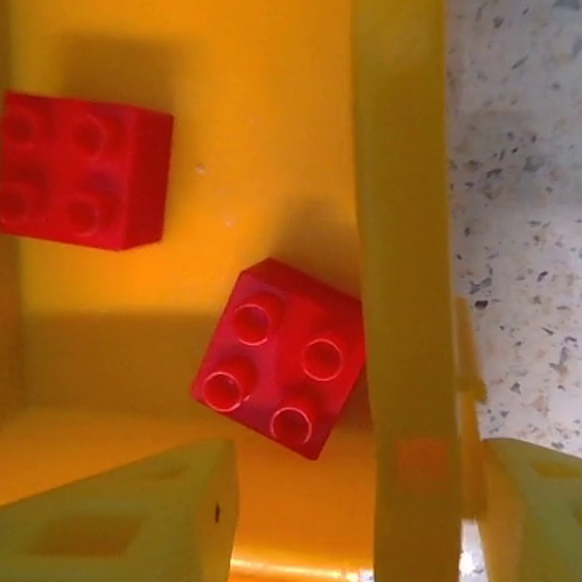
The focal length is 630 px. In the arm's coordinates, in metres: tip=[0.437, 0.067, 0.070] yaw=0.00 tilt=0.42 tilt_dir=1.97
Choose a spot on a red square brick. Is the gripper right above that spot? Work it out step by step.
Red square brick: at (279, 354)
Spot straight below the gripper: (394, 366)
Gap right in the image ~ -0.022 m
Gap up in the image ~ 0.008 m
Image right, in the arm's axes = (cos(yaw), sin(yaw)) = (cos(0.00), sin(0.00)) = (1.000, 0.000)
Image up, in the arm's axes = (-sin(yaw), cos(yaw)) = (0.000, 1.000)
Move = gap right * image right + gap up * image up = -0.022 * (1.000, 0.000) + 0.008 * (0.000, 1.000) = (-0.022, 0.008) m
New position = tip + move = (0.437, 0.067) + (-0.022, 0.008) = (0.415, 0.075) m
Distance to move = sqrt((-0.022)**2 + 0.008**2) = 0.023 m
Lined up (within 0.02 m)? 0.023 >= 0.02, so no
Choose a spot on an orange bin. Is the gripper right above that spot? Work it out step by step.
Orange bin: at (402, 167)
Spot straight below the gripper: (394, 366)
Gap right in the image ~ 0.009 m
Gap up in the image ~ 0.044 m
Image right, in the arm's axes = (cos(yaw), sin(yaw)) = (cos(0.00), sin(0.00)) = (1.000, 0.000)
Image up, in the arm's axes = (-sin(yaw), cos(yaw)) = (0.000, 1.000)
Move = gap right * image right + gap up * image up = 0.009 * (1.000, 0.000) + 0.044 * (0.000, 1.000) = (0.009, 0.044) m
New position = tip + move = (0.437, 0.067) + (0.009, 0.044) = (0.446, 0.111) m
Distance to move = sqrt(0.009**2 + 0.044**2) = 0.045 m
Lined up (within 0.02 m)? 0.045 >= 0.02, so no
